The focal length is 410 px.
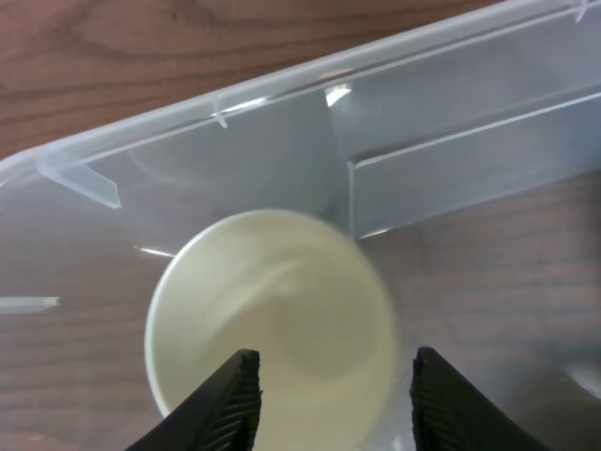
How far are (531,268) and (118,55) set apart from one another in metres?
0.274

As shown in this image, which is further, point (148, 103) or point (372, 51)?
point (148, 103)

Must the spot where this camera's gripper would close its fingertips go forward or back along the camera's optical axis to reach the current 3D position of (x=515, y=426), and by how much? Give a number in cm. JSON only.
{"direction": "back", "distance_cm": 3.7}

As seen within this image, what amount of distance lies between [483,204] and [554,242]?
0.039 m

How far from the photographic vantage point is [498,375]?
0.189m

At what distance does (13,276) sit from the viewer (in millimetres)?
249

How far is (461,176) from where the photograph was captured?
16.1cm

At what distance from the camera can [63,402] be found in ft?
0.750

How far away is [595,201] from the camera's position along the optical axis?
19.6 centimetres

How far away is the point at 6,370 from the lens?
0.781 ft

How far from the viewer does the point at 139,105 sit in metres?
0.256

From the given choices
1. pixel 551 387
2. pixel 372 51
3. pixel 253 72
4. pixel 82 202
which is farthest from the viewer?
pixel 253 72

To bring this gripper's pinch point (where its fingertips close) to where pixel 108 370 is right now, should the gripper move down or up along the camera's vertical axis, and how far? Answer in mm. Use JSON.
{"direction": "down", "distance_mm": 45}

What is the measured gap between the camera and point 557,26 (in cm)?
8.3

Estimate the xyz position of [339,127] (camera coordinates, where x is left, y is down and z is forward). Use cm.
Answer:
(-1.0, -2.5, 10.4)

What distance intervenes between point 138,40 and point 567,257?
28.1 cm

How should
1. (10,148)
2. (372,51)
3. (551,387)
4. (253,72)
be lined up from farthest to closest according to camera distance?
(10,148)
(253,72)
(551,387)
(372,51)

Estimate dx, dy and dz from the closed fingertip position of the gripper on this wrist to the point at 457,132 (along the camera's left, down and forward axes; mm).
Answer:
(-42, -62, 23)

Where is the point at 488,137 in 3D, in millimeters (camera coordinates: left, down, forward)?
(-61, -29, 128)

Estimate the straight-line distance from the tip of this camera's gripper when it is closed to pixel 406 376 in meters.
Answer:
0.119

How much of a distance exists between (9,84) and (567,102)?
1.046 ft

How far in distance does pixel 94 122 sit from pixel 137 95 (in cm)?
3.1

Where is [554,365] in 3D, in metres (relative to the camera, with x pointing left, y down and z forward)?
(-0.122, 0.067, 0.186)

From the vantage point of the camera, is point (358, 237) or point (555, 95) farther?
point (358, 237)

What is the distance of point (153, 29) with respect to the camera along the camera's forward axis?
264 mm

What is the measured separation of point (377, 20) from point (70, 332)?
253mm

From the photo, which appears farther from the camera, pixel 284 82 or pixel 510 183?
pixel 510 183
